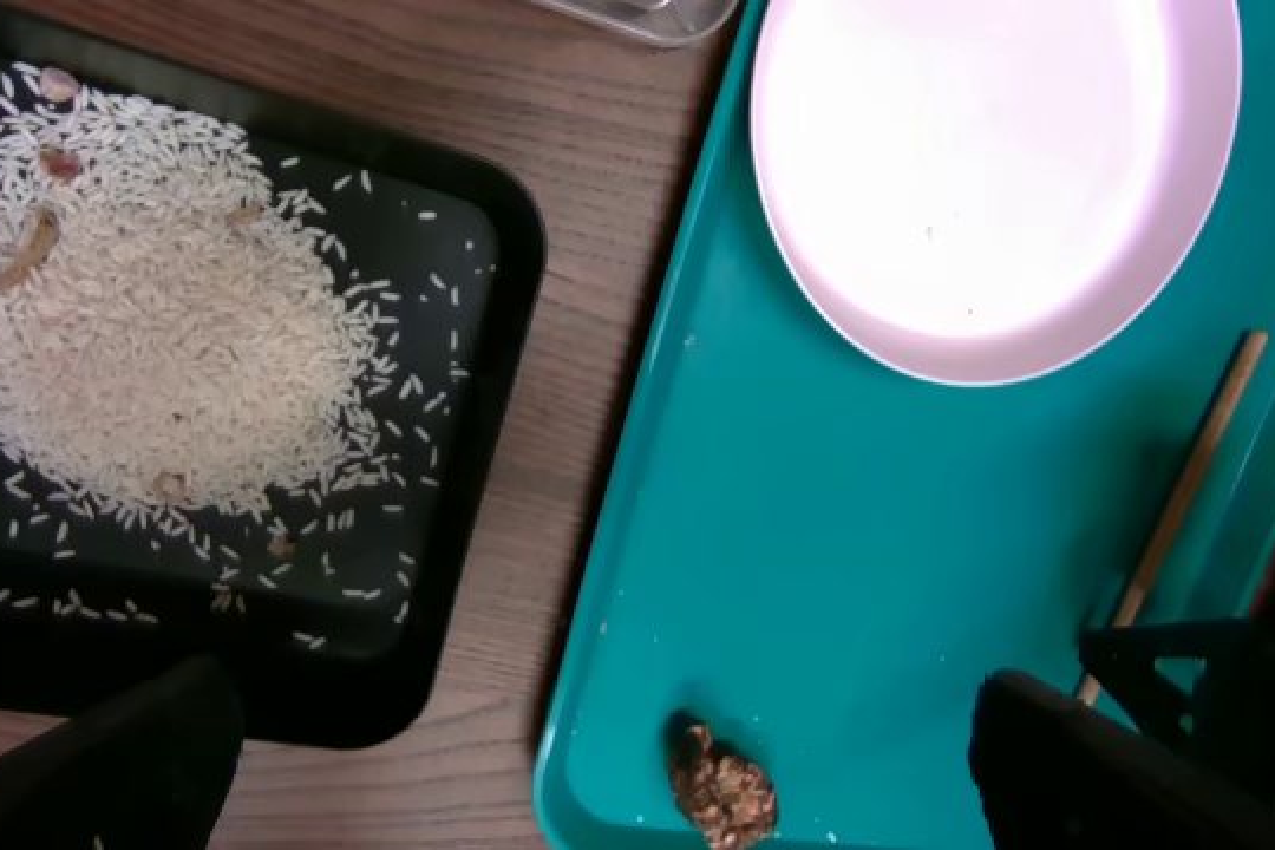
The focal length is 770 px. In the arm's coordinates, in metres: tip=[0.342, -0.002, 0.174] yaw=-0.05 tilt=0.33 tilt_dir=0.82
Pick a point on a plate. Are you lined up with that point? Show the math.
Plate: pixel (992, 138)
Going straight down, the gripper lands at: (501, 435)
Error right in the image ~ 0.181 m
Error up in the image ~ 0.100 m
Image right, in the arm's axes = (cos(yaw), sin(yaw)) = (cos(-0.05), sin(-0.05)) = (0.999, -0.050)
Image up, in the arm's axes = (-sin(yaw), cos(yaw)) = (0.050, 0.999)
Move = error right * image right + error up * image up = 0.181 * (0.999, -0.050) + 0.100 * (0.050, 0.999) = (0.186, 0.091) m
Target = tip + move = (0.342, -0.002) + (0.186, 0.091) = (0.528, 0.089) m
Distance to move = sqrt(0.186**2 + 0.091**2) = 0.207 m
Lined up (within 0.02 m)? 0.207 >= 0.02, so no
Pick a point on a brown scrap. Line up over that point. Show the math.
Brown scrap: pixel (5, 275)
Going straight down, the gripper lands at: (501, 435)
Error right in the image ~ -0.142 m
Error up in the image ~ 0.049 m
Image right, in the arm's axes = (cos(yaw), sin(yaw)) = (cos(-0.05), sin(-0.05)) = (0.999, -0.050)
Image up, in the arm's axes = (-sin(yaw), cos(yaw)) = (0.050, 0.999)
Move = error right * image right + error up * image up = -0.142 * (0.999, -0.050) + 0.049 * (0.050, 0.999) = (-0.139, 0.056) m
Target = tip + move = (0.342, -0.002) + (-0.139, 0.056) = (0.203, 0.054) m
Distance to move = sqrt((-0.139)**2 + 0.056**2) = 0.150 m
Lined up already (within 0.02 m)? 0.150 >= 0.02, so no
